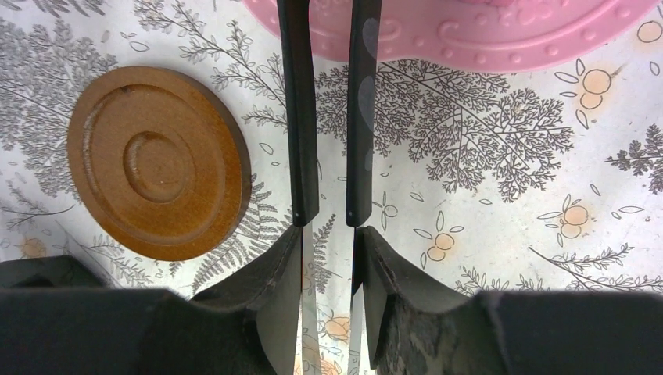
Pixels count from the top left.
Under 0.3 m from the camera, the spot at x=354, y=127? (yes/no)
Yes.
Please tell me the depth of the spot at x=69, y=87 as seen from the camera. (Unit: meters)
0.194
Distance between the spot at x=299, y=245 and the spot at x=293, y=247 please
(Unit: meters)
0.007
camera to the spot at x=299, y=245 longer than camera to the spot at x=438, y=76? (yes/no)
No.
